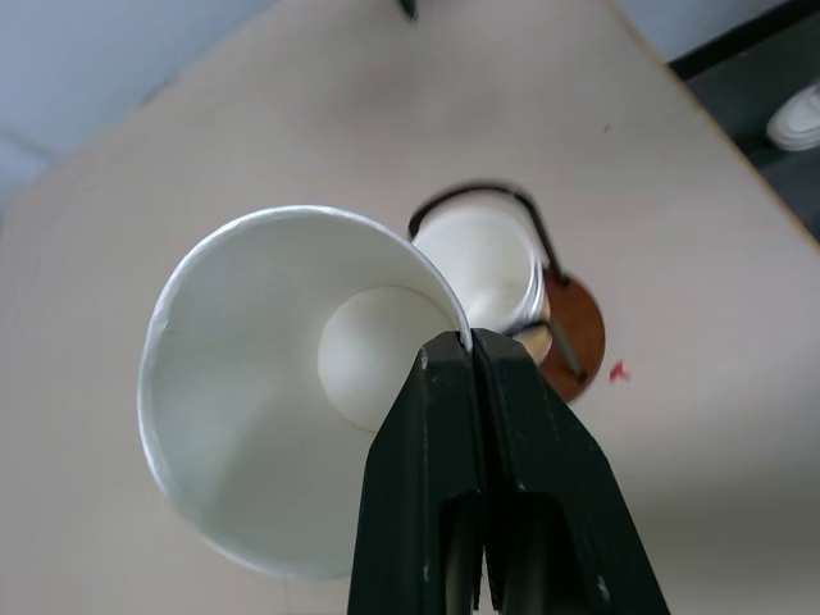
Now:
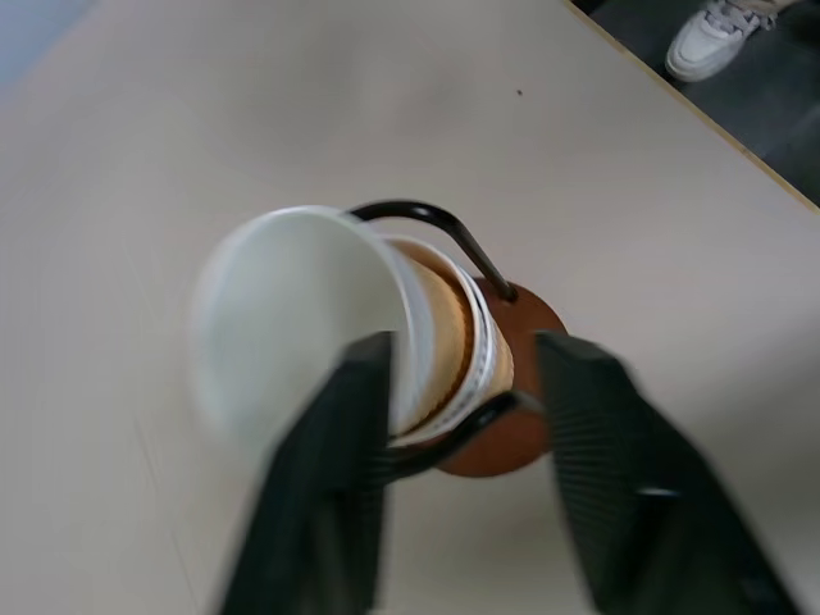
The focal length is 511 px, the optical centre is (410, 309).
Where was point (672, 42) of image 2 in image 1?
[775, 112]
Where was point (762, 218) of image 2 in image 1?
[774, 268]
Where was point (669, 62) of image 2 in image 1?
[770, 130]
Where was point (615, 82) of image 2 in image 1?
[678, 140]
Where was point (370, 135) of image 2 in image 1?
[471, 148]
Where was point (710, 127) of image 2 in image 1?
[748, 189]
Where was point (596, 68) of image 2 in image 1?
[665, 126]
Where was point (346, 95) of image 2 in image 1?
[457, 114]
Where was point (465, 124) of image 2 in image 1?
[549, 153]
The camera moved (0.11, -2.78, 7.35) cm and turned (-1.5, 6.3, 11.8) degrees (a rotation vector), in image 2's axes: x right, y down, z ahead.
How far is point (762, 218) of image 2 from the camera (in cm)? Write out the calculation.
Match in image 1: (774, 268)
Lens distortion: small
Without the rotation = (774, 268) rotated by (1.5, -6.3, -11.8) degrees = (681, 194)
Parallax in x = 681 − 762 = -81 px
Pixels from centre = 681 − 410 = 271 px
Depth = (focal length × move right − pixels from centre × move ahead) ÷ parallax = (511 × 0.11 − 271 × 7.35) ÷ (-81) = (56.21 − 1991.85) ÷ (-81) = -1935.64 ÷ (-81) = 23.9 cm
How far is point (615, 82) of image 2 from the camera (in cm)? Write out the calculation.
Match in image 1: (678, 140)
Lens distortion: small
Without the rotation = (678, 140) rotated by (1.5, -6.3, -11.8) degrees = (573, 89)
Parallax in x = 573 − 615 = -42 px
Pixels from centre = 573 − 410 = 163 px
Depth = (focal length × move right − pixels from centre × move ahead) ÷ parallax = (511 × 0.11 − 163 × 7.35) ÷ (-42) = (56.21 − 1198.05) ÷ (-42) = -1141.84 ÷ (-42) = 27.2 cm
